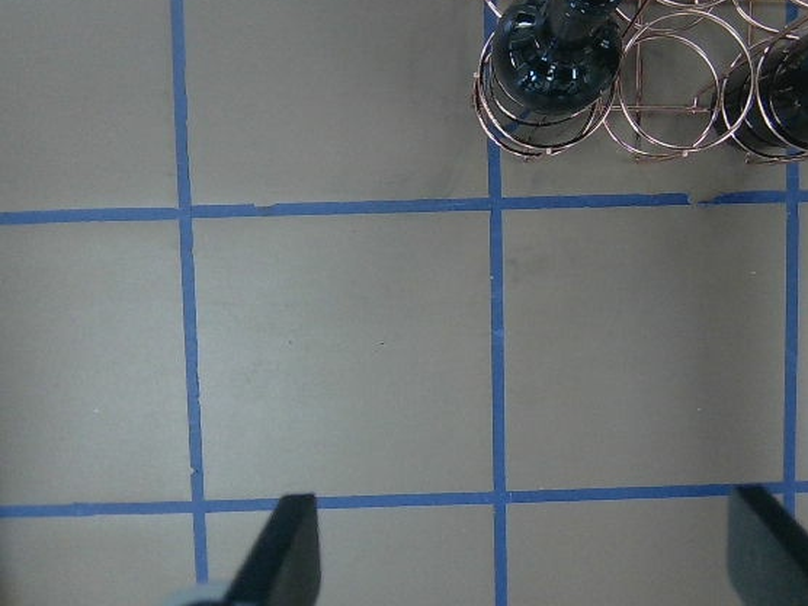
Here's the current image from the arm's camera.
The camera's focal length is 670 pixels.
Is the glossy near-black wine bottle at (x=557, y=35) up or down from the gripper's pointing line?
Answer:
up
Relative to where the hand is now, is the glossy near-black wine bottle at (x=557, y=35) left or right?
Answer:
right
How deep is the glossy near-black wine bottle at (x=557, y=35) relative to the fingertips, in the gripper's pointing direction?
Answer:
18.1 centimetres
